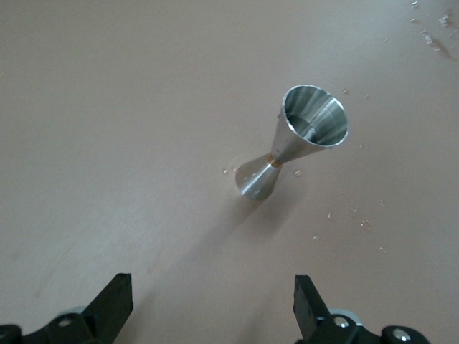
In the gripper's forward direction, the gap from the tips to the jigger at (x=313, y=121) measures 44 millimeters.
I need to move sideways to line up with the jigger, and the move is 68 millimeters right.
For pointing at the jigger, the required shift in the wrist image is up.
